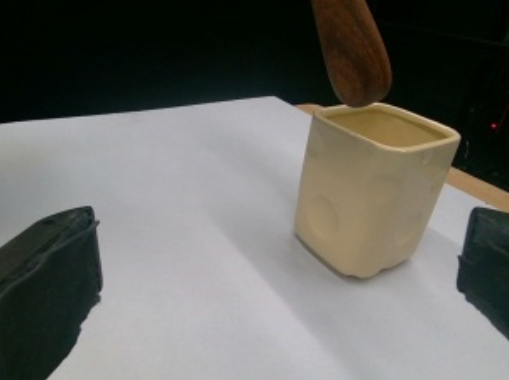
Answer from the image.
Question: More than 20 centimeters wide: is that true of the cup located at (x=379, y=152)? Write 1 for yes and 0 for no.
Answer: 0

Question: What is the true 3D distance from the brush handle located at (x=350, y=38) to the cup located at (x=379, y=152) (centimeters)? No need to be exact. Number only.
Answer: 7

